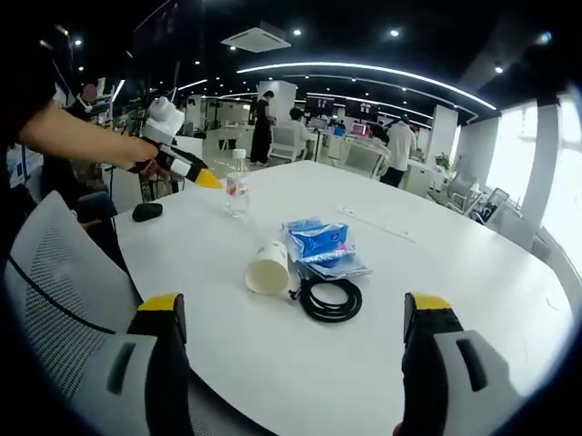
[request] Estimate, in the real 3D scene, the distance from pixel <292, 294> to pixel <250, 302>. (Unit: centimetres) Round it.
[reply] 7 centimetres
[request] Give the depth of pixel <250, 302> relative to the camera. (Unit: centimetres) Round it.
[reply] 27 centimetres
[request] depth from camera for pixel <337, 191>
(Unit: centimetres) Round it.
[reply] 76 centimetres
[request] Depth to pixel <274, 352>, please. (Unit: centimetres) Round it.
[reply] 20 centimetres
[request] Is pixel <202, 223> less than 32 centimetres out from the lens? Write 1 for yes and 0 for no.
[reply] 0
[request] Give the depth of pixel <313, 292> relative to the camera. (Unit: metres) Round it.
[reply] 0.30 metres
